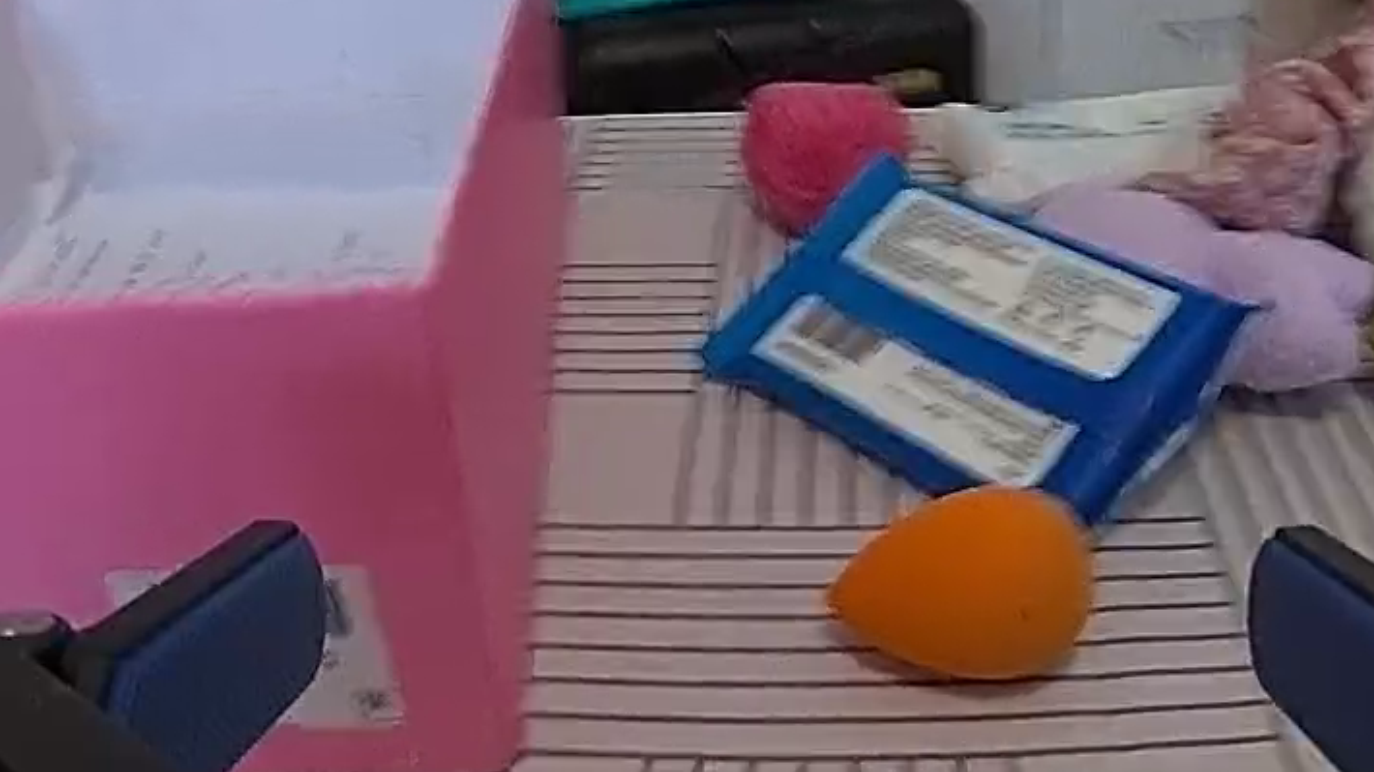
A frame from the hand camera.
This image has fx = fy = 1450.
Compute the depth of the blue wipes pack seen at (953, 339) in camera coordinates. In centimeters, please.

36.5cm.

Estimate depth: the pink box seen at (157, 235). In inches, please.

18.6in.

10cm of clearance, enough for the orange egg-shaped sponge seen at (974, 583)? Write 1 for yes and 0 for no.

1

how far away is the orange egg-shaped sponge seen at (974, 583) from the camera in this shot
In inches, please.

10.8in.

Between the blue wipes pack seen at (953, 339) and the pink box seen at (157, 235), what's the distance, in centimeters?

28.2cm.

